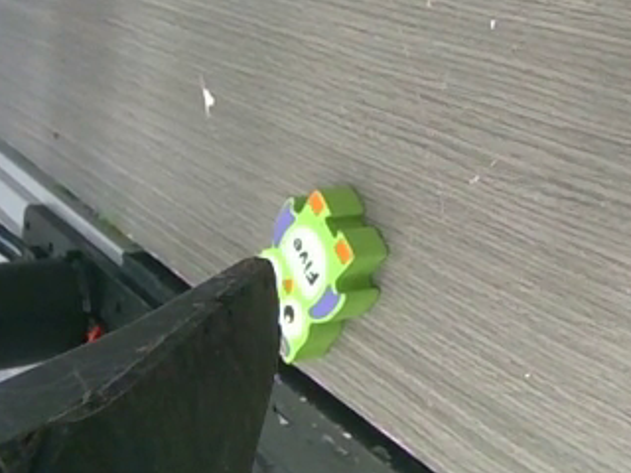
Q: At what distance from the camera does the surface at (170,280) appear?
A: 50.2 cm
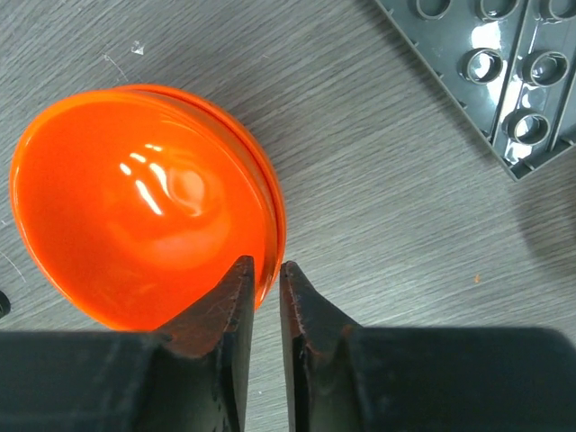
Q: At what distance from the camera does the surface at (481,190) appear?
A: 19.2 cm
